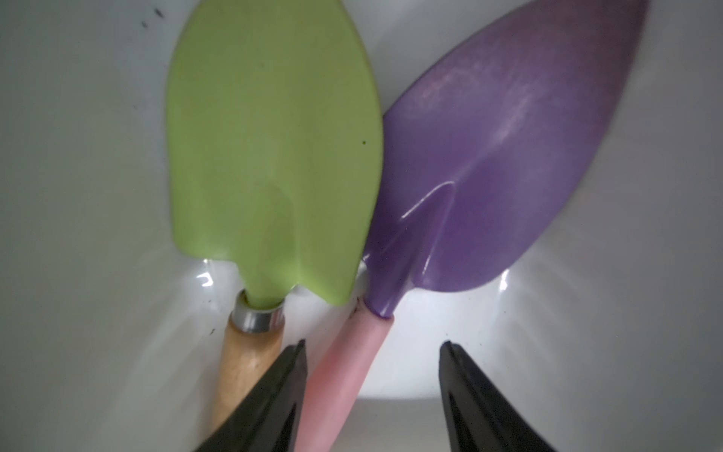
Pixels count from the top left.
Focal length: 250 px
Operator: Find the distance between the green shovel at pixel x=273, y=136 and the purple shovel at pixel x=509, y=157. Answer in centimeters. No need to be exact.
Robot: ~7 centimeters
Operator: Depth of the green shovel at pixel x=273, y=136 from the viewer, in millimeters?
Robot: ~79 millimeters
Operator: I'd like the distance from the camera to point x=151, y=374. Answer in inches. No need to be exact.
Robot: ~4 inches
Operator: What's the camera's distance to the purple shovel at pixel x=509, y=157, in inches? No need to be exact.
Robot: ~3 inches
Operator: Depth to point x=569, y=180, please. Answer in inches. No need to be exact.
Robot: ~3 inches
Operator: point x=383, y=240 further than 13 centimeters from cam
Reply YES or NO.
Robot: NO
